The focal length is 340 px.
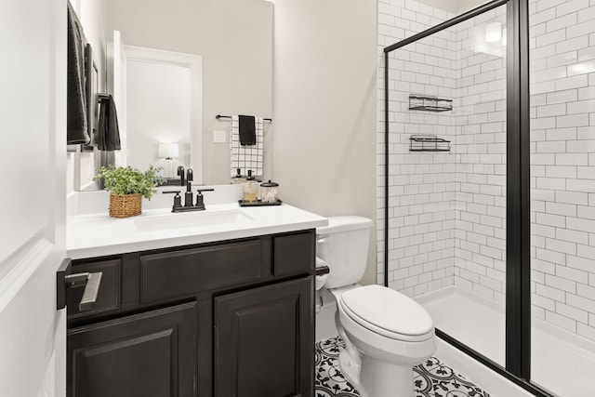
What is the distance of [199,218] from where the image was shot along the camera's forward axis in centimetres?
163

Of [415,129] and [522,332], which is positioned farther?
[415,129]

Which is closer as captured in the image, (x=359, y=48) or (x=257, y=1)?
(x=257, y=1)

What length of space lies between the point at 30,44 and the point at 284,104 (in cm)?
173

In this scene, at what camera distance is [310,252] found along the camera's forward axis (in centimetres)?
148

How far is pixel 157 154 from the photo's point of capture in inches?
68.7

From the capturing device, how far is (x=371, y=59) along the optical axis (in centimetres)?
239

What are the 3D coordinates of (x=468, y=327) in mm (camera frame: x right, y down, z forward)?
(1156, 876, 2318)

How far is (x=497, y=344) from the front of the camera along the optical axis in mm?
2031

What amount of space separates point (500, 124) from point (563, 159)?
426 mm

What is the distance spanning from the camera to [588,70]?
2.00 m

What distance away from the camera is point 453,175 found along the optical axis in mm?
2682

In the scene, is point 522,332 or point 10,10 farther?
point 522,332

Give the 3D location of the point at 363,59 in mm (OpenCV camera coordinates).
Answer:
(459, -963, 2361)

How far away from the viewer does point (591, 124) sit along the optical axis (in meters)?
1.98

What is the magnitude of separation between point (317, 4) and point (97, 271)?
195cm

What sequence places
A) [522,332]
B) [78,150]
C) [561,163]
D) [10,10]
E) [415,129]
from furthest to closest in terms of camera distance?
[415,129] → [561,163] → [522,332] → [78,150] → [10,10]

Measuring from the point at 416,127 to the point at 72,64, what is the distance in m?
2.23

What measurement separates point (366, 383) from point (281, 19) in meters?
2.05

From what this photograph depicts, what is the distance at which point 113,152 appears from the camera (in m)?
1.69

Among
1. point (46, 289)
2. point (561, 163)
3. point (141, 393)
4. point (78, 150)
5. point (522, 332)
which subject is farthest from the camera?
point (561, 163)

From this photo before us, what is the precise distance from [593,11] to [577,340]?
196 cm

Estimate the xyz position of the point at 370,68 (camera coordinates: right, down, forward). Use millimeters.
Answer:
(511, -910, 2393)
